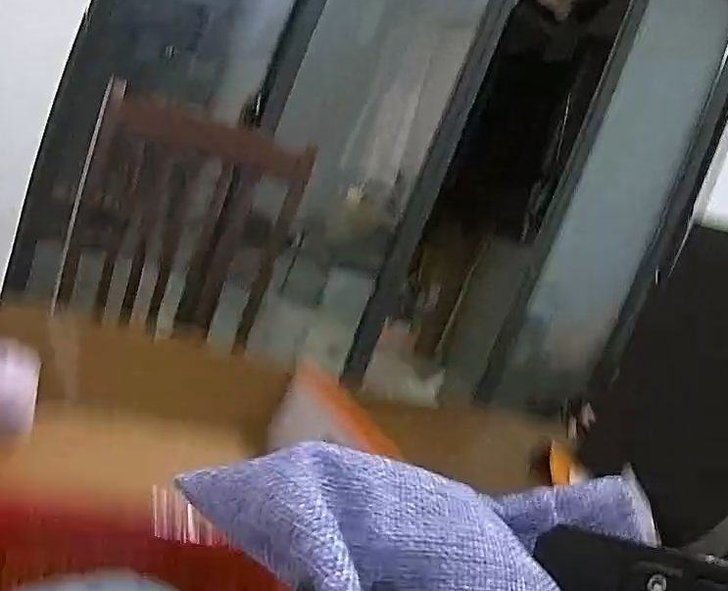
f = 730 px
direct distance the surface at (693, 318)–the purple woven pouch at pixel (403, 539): 0.67 meters.
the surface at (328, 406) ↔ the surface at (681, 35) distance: 2.66 meters.
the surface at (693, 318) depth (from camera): 0.72 meters.
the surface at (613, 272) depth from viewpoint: 2.78 meters.
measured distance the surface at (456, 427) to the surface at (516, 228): 2.01 meters.
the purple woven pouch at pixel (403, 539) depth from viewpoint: 0.15 meters.
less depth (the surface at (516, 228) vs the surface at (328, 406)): The surface at (328, 406).
